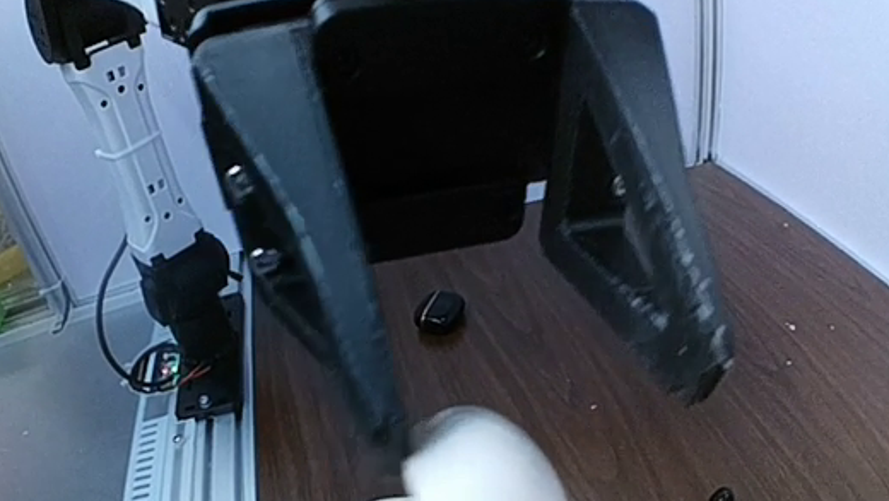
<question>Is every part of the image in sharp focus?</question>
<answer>No, parts of the image are blurred, most noticeably the pale object at the bottom edge.</answer>
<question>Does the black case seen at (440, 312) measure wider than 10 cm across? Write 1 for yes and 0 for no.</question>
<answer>0</answer>
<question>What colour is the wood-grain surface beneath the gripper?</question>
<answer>Dark brown</answer>
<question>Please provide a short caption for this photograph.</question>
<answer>Robot gripper above a wooden work surface</answer>
